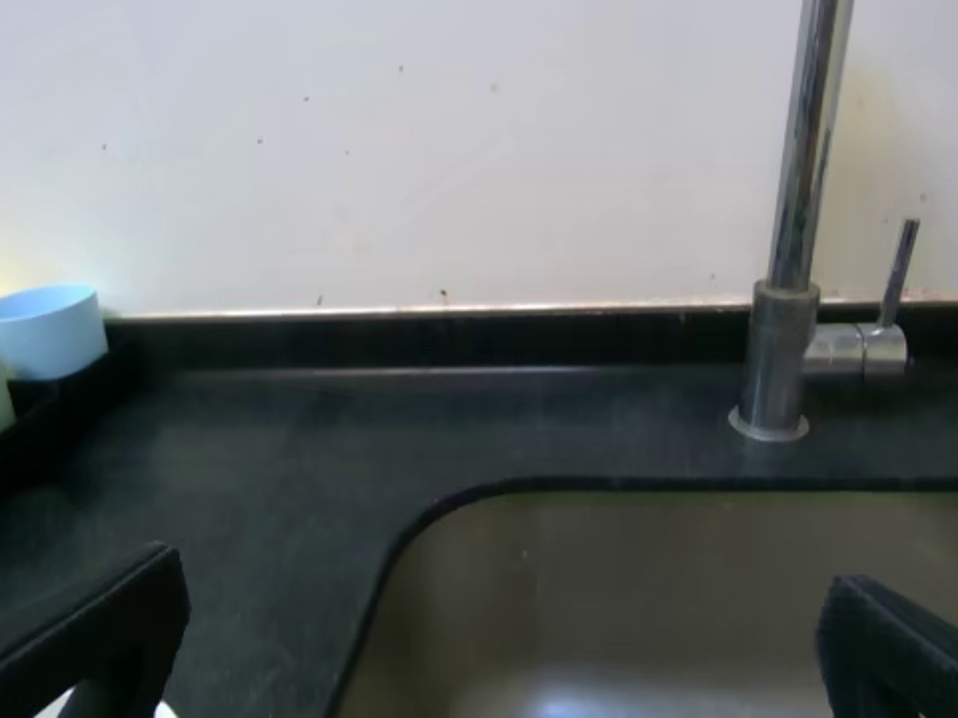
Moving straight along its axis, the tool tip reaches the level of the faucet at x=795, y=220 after 0.30 metres.
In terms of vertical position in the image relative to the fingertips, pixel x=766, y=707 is further down.
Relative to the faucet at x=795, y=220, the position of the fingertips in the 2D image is lower.
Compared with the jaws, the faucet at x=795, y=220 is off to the right.
